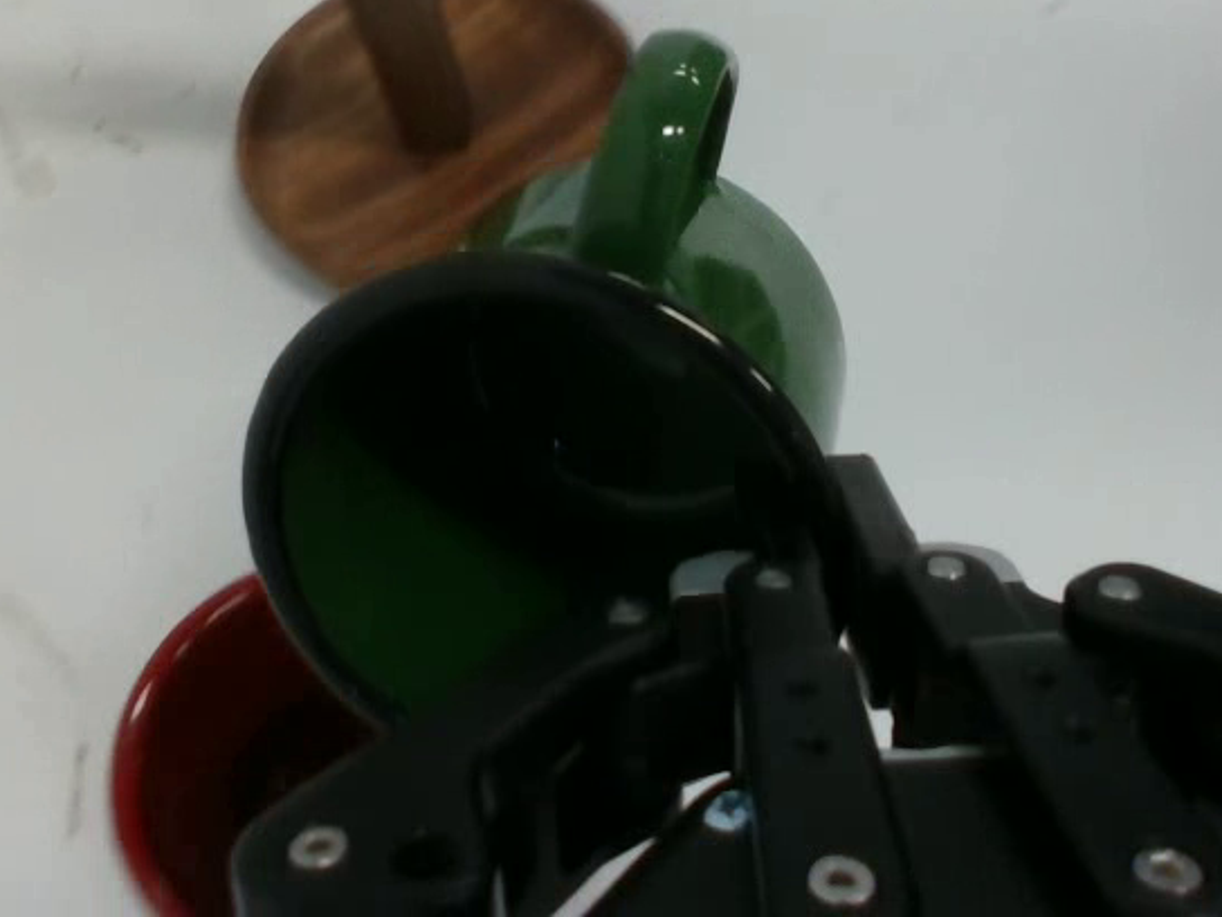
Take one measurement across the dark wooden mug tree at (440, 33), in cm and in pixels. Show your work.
Real size ≈ 12.7 cm
Endpoints: (260, 63), (597, 8)
Size in the image = sqrt((597 - 260)^2 + (63 - 8)^2) = 341 px
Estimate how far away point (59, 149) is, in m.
0.511
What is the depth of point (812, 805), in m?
0.103
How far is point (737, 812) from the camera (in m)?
0.112
